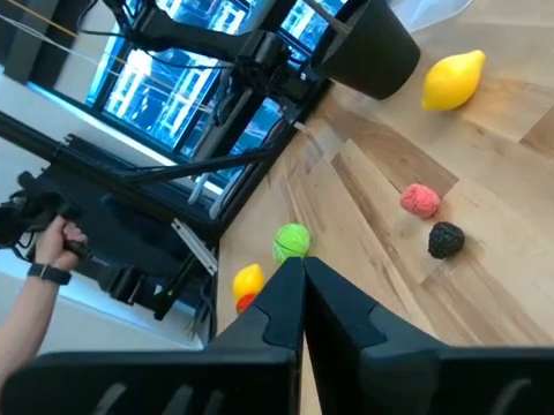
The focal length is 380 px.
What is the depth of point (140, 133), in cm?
350.6
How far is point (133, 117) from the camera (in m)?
3.45
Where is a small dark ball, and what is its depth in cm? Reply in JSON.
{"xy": [446, 241], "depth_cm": 26.4}
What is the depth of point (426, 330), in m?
0.27
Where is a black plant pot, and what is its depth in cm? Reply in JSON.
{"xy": [367, 58], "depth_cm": 42.6}
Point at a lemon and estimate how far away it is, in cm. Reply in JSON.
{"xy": [454, 75], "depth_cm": 33.6}
